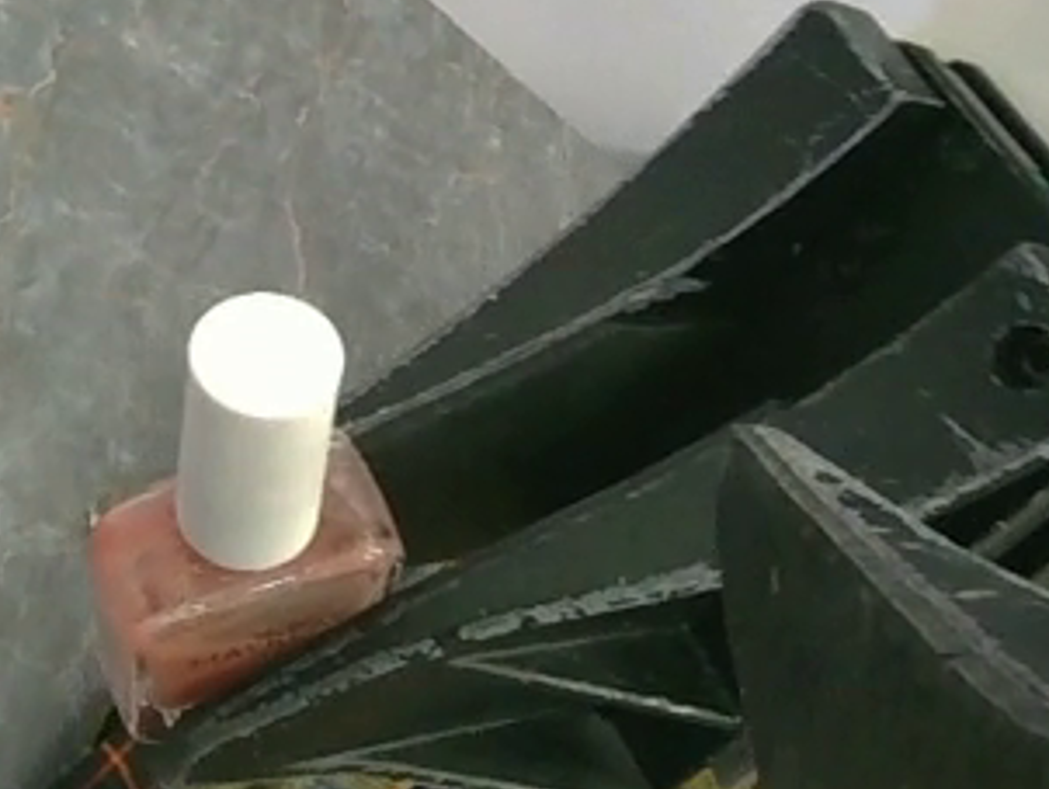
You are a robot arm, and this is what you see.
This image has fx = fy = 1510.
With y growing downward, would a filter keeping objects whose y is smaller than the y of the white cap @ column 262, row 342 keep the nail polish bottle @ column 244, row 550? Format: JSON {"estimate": "no"}
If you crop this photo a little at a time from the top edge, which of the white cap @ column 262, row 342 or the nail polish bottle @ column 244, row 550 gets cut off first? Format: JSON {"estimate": "the white cap"}
